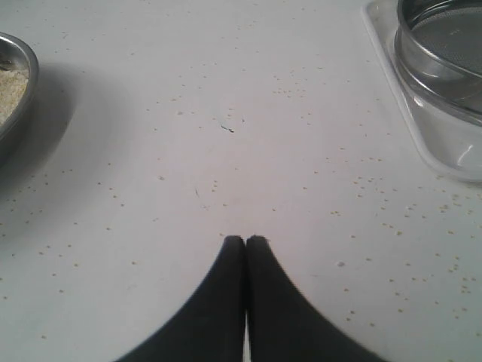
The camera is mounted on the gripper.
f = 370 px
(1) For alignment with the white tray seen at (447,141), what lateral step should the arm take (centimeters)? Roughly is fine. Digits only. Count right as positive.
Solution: 16
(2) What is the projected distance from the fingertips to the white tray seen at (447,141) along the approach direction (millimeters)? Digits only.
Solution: 185
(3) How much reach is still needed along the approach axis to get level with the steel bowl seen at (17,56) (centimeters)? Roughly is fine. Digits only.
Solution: 28
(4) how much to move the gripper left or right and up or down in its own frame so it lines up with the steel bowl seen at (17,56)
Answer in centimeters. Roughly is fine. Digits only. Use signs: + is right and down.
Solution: (-22, -4)
